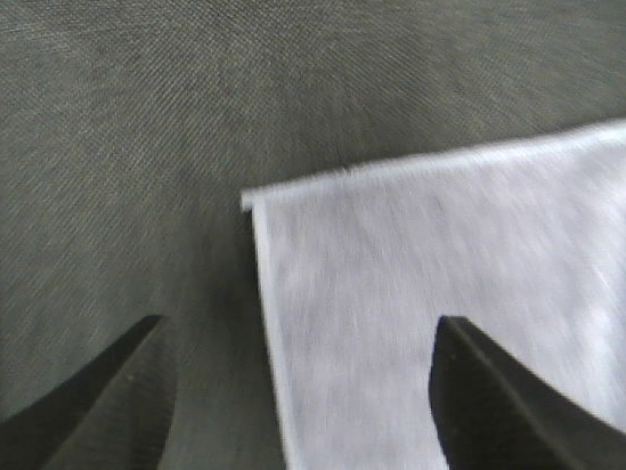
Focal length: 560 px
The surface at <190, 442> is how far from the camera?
0.209 metres or so.
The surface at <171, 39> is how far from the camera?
0.221 metres or so.
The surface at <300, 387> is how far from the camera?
0.213 metres or so.
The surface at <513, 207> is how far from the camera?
0.224 metres or so.
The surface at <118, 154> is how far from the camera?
0.216 metres or so.
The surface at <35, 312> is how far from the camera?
0.209 metres or so.
